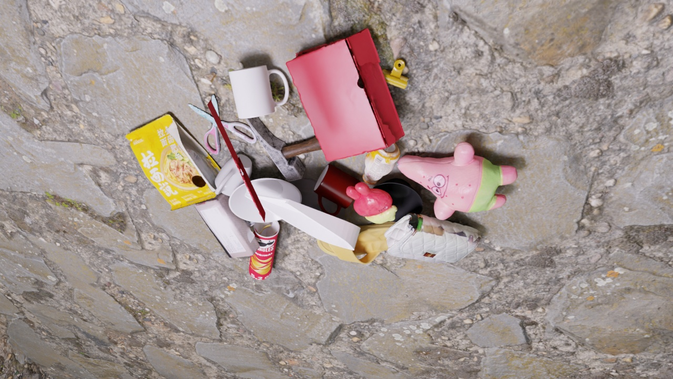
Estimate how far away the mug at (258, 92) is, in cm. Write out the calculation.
Edges: (233, 96), (288, 86)
Actual size ≈ 11.1 cm
Size in the image = √((288 − 233)² + (96 − 86)²) = 56 px
Focal length ≈ 480 px
Distance from the camera = focal length × actual size ÷ size in the image = 480 × 11.1 ÷ 56 = 95.1 cm
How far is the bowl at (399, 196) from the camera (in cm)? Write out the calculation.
Edges: (390, 179), (409, 213)
Actual size ≈ 8.9 cm
Size in the image = √((409 − 390)² + (213 − 179)²) = 39 px
Distance from the camera = focal length × actual size ÷ size in the image = 480 × 8.9 ÷ 39 = 109.5 cm
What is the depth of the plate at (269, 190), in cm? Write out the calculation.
Edges: (228, 200), (301, 200)
Actual size ≈ 17.8 cm
Size in the image = 301 − 228 = 73 px
Distance from the camera = focal length × actual size ÷ size in the image = 480 × 17.8 ÷ 73 = 117.0 cm
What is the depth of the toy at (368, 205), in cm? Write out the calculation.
Edges: (345, 191), (396, 211)
Actual size ≈ 11.9 cm
Size in the image = √((396 − 345)² + (211 − 191)²) = 55 px
Distance from the camera = focal length × actual size ÷ size in the image = 480 × 11.9 ÷ 55 = 103.9 cm
